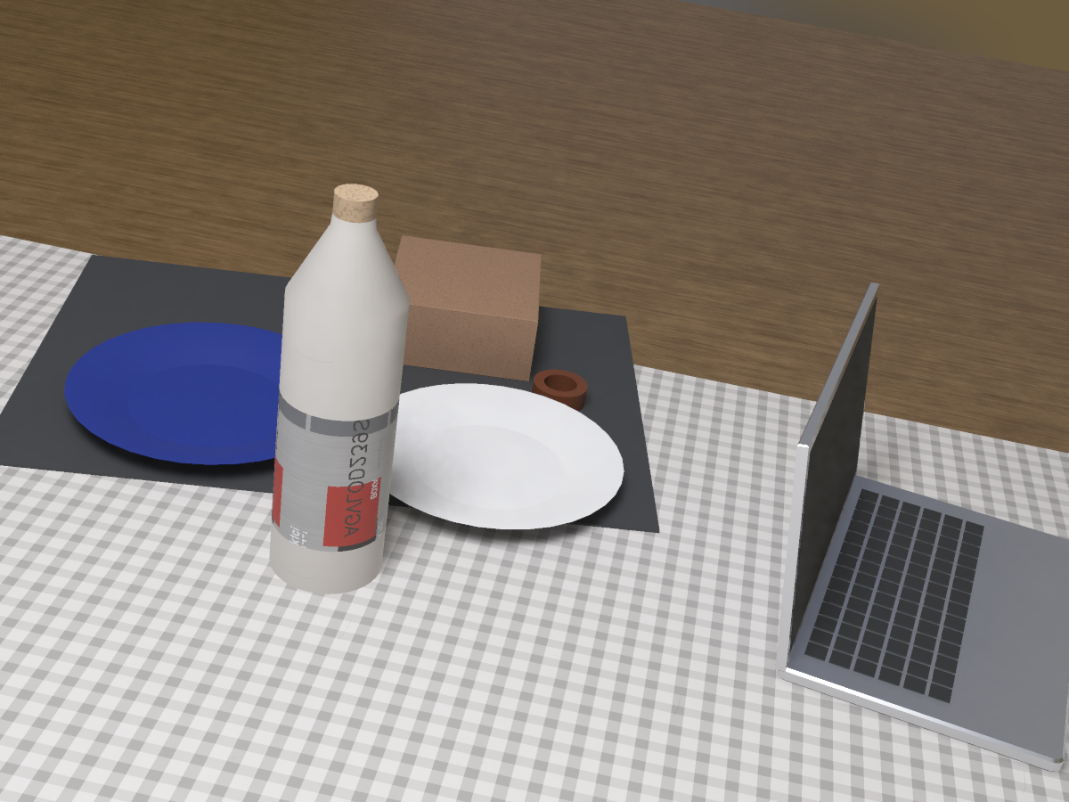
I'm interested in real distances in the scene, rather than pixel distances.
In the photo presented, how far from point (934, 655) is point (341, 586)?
0.46m

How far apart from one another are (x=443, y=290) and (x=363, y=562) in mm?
395

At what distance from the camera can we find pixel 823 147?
4.35 m

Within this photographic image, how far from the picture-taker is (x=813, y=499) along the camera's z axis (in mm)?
1094

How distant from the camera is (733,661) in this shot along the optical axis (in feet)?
3.70

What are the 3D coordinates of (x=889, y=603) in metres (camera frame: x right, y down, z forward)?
(0.286, 0.164, 1.198)

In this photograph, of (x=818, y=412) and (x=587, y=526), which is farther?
(x=587, y=526)

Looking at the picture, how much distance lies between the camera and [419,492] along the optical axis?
124.3cm

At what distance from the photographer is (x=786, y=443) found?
142.4 centimetres

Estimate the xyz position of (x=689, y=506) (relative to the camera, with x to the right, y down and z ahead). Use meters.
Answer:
(0.137, 0.093, 1.305)

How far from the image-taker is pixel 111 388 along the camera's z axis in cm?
132.1

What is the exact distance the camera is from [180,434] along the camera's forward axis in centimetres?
128.2

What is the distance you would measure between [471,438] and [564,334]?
9.90 inches

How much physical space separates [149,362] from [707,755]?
2.126 feet

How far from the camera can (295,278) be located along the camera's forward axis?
1.04 metres

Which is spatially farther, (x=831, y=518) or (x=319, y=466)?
(x=831, y=518)

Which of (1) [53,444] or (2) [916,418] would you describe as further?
(2) [916,418]
